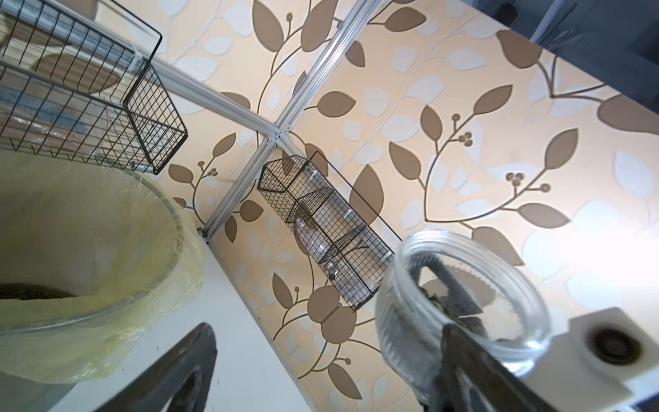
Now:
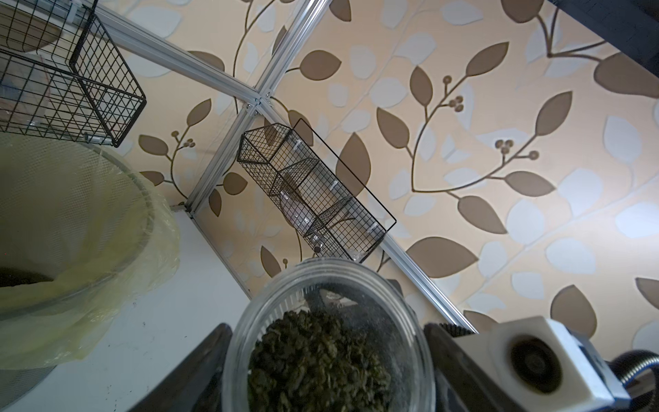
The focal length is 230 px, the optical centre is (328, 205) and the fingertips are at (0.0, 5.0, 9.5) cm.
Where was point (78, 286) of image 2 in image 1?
[117, 300]
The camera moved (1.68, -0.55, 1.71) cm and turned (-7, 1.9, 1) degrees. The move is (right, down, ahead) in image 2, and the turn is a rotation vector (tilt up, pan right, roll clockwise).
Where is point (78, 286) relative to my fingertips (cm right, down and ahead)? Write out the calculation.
In image 1: (117, 300)
Lens distortion: small
Corrected for the turn = (117, 300) rotated by (7, -1.9, -1) degrees = (114, 275)
Shift in x = 114 - 78 = 36 px
Pixels from centre = 114 - 328 = -214 px
Depth = (focal length * move right - pixels from centre * move ahead) / shift = (230 * 1.68 - (-214) * 1.71) / 36 = (386.4 - (-365.94)) / 36 = 752.34 / 36 = 20.9 cm
Right of the camera ~ -22.8 cm
Down from the camera ~ 6.9 cm
From the fingertips = (right, down, depth) - fingertips = (-22.8, 6.9, 20.9) - (0.0, 5.0, 9.5) = (-22.8, 1.9, 11.4) cm
Between the fingers? no
